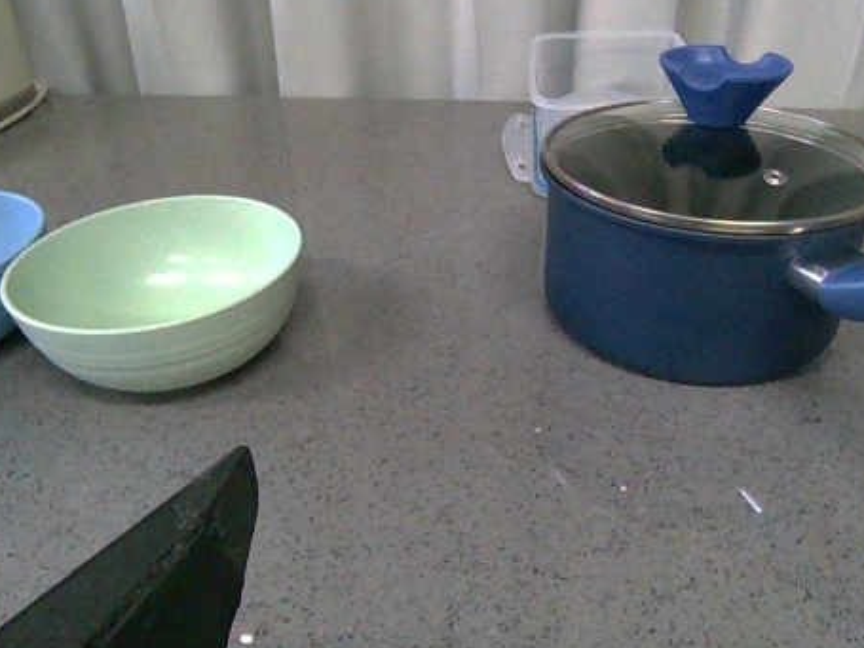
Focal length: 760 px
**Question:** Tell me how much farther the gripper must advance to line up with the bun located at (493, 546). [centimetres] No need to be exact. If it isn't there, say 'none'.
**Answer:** none

